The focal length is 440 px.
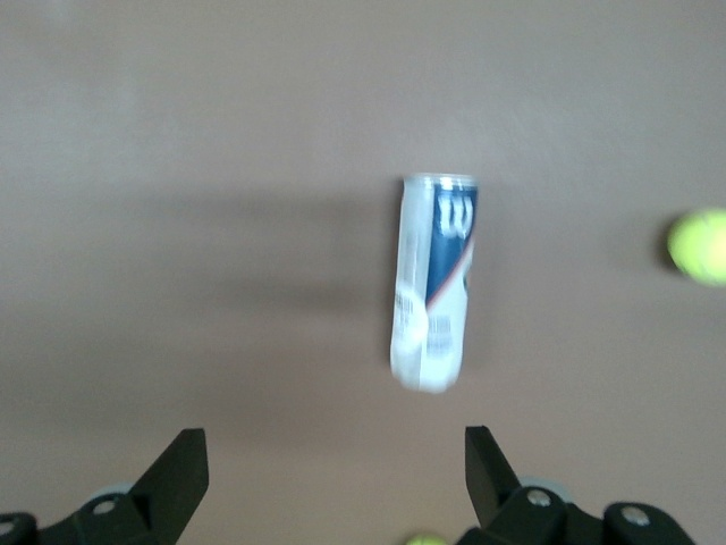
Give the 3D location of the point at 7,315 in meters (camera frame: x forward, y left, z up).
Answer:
(0.548, 0.452, -0.051)

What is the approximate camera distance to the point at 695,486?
509 mm

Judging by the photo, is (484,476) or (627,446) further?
(627,446)

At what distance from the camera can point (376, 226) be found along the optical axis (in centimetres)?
47.8

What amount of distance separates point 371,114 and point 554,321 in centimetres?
29.8

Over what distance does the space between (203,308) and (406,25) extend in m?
0.379

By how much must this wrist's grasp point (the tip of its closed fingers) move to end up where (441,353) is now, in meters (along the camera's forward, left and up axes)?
(0.261, -0.084, -0.017)

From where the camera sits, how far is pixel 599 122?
43.3 cm

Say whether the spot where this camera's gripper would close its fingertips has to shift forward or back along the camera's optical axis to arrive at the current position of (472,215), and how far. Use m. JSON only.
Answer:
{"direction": "forward", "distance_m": 0.240}

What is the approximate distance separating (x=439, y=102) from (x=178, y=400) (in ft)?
1.534

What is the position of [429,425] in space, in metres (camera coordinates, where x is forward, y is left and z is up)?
(0.524, -0.076, -0.180)

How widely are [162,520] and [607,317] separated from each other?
47.9cm

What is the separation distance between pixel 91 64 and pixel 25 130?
0.367 ft

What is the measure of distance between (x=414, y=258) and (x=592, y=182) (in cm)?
20.5

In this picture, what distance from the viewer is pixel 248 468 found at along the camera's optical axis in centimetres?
56.3

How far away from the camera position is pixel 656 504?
519 millimetres

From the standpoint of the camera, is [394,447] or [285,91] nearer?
[285,91]

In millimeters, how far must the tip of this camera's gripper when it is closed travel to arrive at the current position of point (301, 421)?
402

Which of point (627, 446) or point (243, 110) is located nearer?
point (243, 110)

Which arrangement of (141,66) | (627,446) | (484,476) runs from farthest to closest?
(627,446)
(141,66)
(484,476)

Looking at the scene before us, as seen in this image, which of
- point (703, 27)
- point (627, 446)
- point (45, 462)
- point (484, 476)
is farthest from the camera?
point (45, 462)

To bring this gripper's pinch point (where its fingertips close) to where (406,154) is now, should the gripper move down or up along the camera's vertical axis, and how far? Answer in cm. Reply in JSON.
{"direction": "up", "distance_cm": 18.4}

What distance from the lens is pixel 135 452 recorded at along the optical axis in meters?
0.575

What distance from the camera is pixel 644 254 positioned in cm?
45.7

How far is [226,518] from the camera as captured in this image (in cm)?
58.3

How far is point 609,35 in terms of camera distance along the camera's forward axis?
0.416 metres

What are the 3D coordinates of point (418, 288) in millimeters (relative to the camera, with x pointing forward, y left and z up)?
(415, -49, -14)
